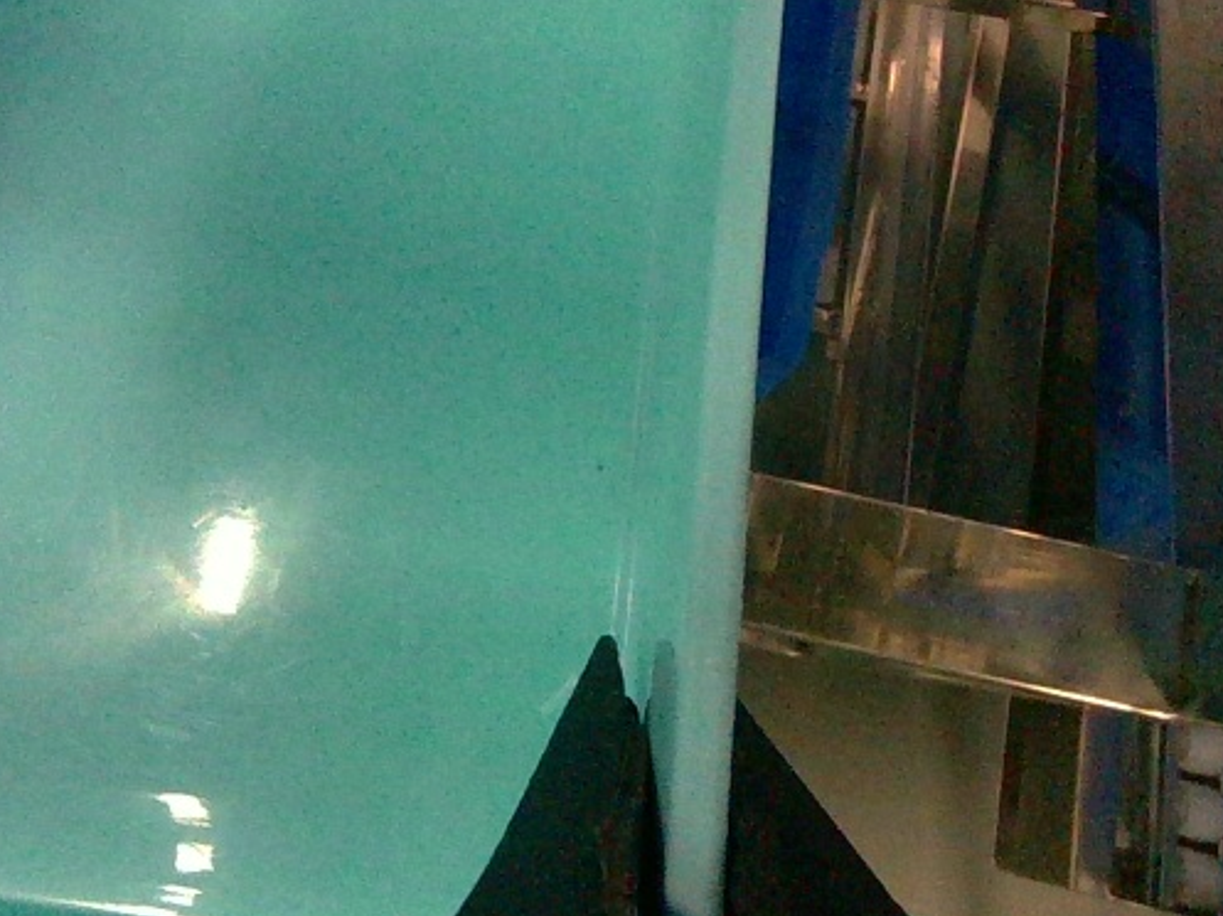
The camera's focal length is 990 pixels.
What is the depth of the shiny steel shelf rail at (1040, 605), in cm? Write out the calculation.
Real span ≈ 3.5 cm
Edge pixels: (1026, 691), (1051, 540)
Apparent span = √((1051 − 1026)² + (691 − 540)²) = 153 px
Depth = focal length × real span / apparent span = 990 × 3.5 / 153 = 22.6 cm
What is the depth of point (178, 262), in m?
0.186
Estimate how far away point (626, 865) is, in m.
0.070
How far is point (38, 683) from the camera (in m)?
0.168
